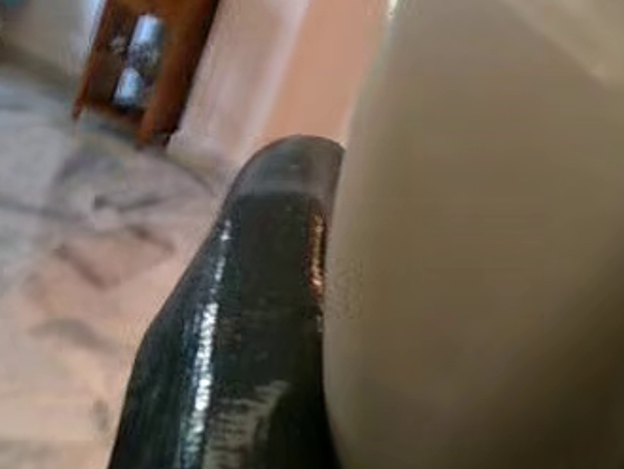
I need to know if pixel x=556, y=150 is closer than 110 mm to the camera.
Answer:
yep
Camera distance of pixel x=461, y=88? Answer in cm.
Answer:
I'd estimate 6 cm.
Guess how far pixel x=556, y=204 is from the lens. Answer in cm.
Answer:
Somewhere near 6 cm.
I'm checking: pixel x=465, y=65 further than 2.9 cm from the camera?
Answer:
yep
